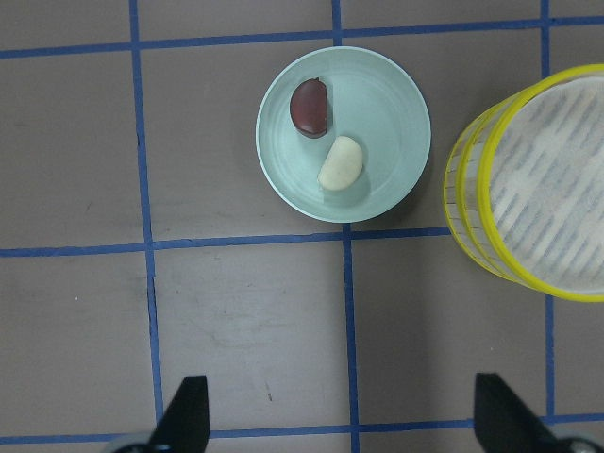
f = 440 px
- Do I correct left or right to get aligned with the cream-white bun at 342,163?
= right
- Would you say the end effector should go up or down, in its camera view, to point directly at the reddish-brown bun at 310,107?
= up
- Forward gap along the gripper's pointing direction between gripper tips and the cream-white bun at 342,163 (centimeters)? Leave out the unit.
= 33.3
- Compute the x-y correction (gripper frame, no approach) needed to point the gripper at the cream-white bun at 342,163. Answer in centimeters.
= 2.9 right / 9.4 up
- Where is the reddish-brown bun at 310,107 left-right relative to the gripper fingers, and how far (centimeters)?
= 0.7 left
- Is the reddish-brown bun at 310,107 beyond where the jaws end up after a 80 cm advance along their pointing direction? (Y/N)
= N
